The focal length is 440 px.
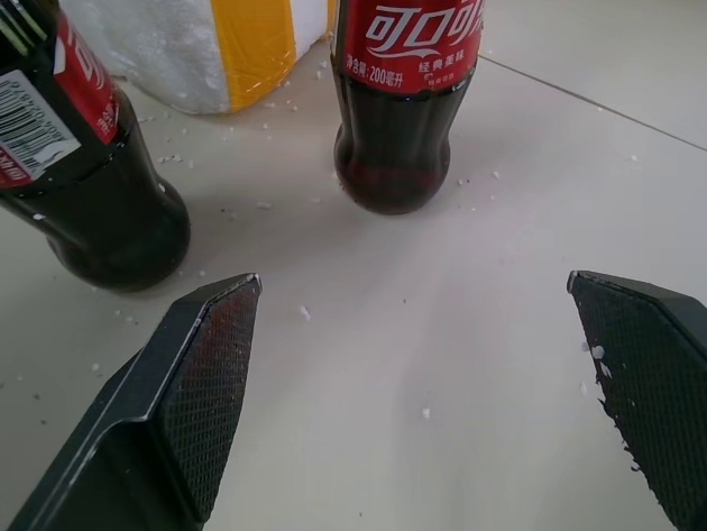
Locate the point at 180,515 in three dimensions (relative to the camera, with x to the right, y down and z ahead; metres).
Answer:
(-0.026, 0.038, 0.065)

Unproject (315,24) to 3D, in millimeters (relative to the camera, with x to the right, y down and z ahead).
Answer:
(-22, -145, 263)

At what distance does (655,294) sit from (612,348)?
0.013 metres

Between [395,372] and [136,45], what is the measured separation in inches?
7.82

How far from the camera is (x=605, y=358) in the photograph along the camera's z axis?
0.284 ft

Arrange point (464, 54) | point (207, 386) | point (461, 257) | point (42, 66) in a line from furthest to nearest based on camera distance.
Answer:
point (461, 257), point (464, 54), point (42, 66), point (207, 386)

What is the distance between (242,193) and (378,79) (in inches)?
4.32

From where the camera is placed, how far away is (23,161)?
0.124 metres

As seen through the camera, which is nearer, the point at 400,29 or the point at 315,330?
the point at 400,29

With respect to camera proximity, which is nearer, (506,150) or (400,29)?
(400,29)

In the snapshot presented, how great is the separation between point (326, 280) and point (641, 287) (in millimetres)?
153

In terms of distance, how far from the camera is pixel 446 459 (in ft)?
0.600

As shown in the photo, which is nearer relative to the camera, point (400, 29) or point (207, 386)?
point (207, 386)

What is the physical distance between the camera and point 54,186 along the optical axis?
0.136 m

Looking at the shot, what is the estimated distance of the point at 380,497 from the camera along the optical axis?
0.573ft

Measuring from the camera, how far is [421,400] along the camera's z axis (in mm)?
194

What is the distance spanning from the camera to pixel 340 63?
0.167m

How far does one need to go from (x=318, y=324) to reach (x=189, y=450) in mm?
144

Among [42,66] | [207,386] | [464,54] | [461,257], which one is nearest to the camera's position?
[207,386]

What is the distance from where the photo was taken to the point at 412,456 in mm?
183

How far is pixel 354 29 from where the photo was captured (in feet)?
0.493

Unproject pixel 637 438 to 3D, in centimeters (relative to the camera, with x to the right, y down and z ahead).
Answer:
(4.9, 3.0, 7.6)
